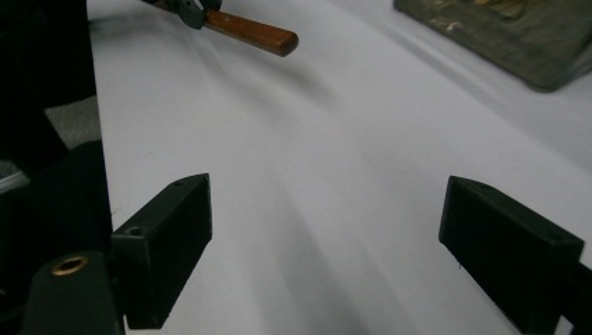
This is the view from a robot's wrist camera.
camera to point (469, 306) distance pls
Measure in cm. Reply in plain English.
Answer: The distance between the lens and point (469, 306) is 12.4 cm.
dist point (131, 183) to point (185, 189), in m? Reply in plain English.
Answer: A straight line from point (131, 183) to point (185, 189) would be 0.137 m long.
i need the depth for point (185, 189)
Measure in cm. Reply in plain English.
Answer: Seen from the camera, point (185, 189) lies at a depth of 8.3 cm.
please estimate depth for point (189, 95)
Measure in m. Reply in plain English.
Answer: The z-distance from the camera to point (189, 95) is 0.240 m.
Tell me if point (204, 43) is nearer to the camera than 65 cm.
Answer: yep
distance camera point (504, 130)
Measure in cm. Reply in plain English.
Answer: The camera is separated from point (504, 130) by 17.0 cm.
